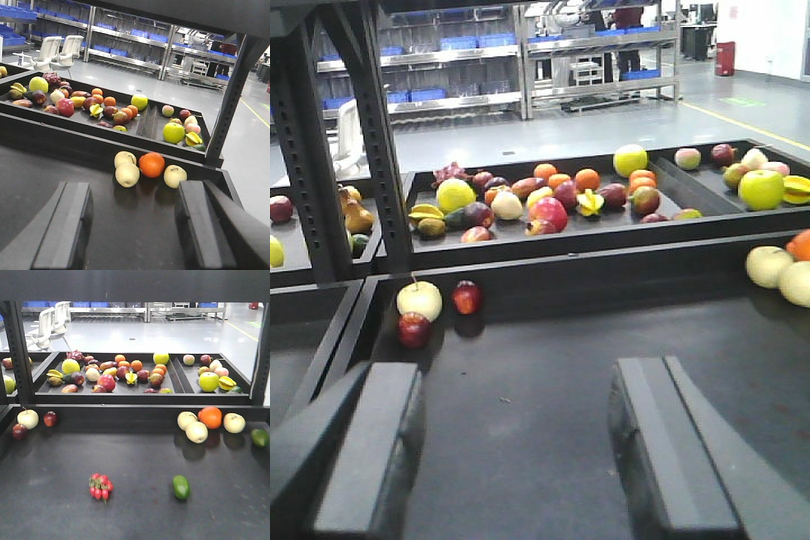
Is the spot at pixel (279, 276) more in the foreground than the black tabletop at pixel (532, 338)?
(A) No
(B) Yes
(A) No
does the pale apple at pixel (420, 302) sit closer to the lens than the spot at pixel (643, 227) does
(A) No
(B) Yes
(B) Yes
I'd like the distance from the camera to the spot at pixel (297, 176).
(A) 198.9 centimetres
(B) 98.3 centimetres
(B) 98.3 centimetres
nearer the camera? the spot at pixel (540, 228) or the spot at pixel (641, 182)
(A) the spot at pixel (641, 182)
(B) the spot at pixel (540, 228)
(B) the spot at pixel (540, 228)
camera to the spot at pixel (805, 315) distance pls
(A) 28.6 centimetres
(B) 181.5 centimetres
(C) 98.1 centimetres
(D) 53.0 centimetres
(C) 98.1 centimetres
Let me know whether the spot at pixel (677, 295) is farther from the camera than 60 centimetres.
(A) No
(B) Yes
(B) Yes
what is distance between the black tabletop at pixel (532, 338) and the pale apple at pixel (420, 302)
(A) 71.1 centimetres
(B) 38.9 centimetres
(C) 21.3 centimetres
(C) 21.3 centimetres
